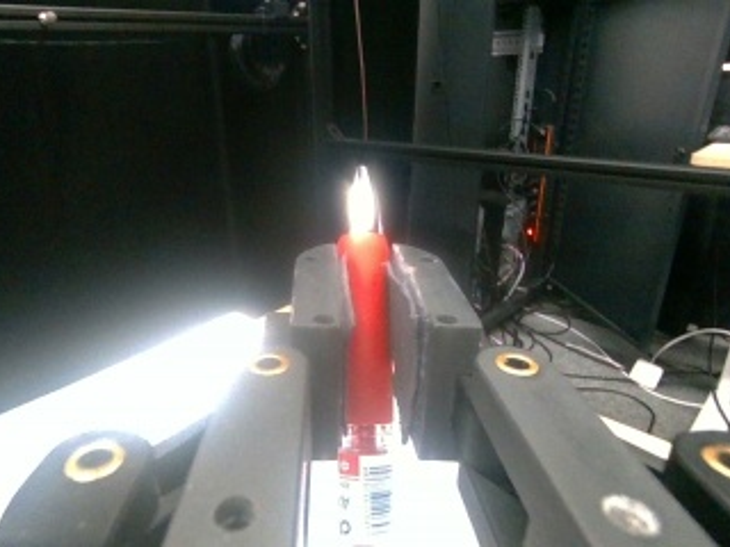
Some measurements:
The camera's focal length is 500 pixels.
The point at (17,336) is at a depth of 95.7 cm.
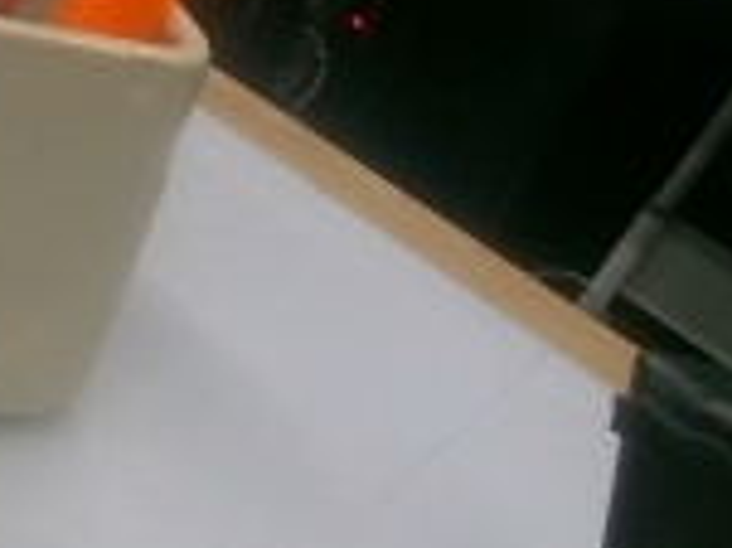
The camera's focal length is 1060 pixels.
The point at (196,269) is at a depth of 37.4 cm.
